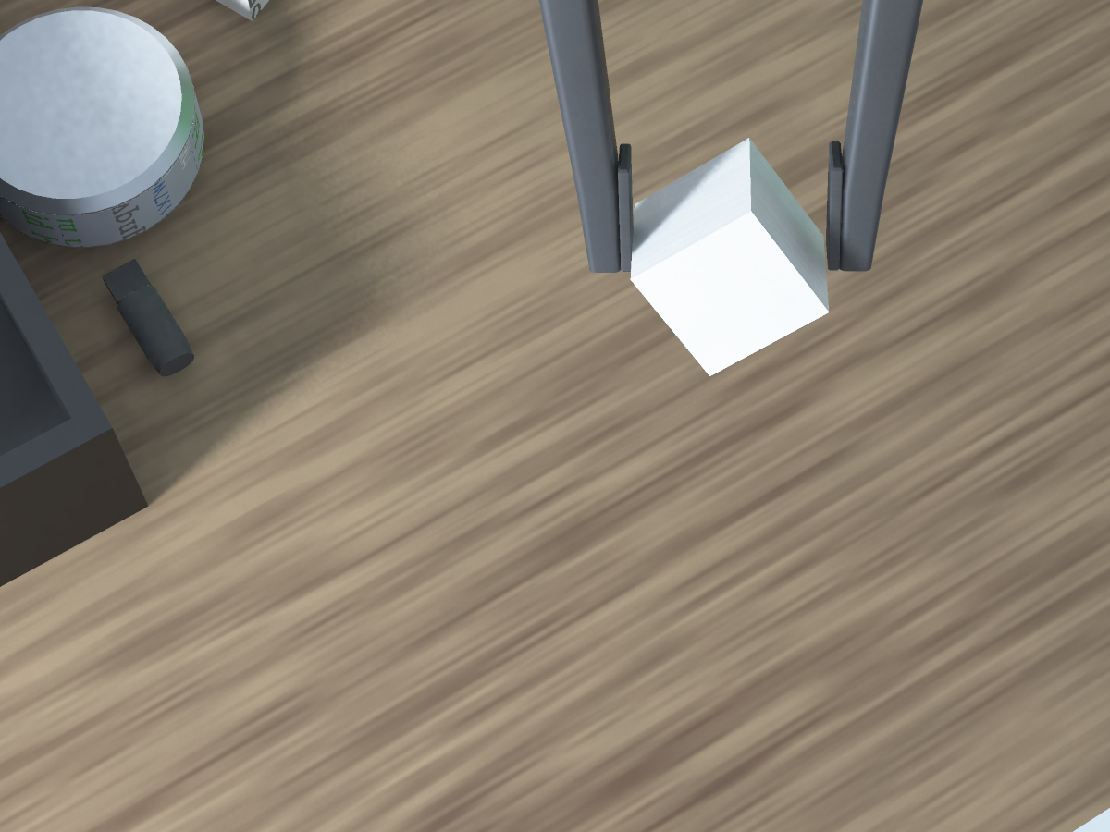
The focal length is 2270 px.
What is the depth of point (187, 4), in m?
0.870
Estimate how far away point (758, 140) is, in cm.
85.1
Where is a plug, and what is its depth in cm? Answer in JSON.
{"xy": [149, 319], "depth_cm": 80.6}
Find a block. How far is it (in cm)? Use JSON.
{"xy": [729, 258], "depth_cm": 45.5}
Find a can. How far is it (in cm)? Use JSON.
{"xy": [93, 127], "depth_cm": 81.0}
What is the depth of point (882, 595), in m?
0.785
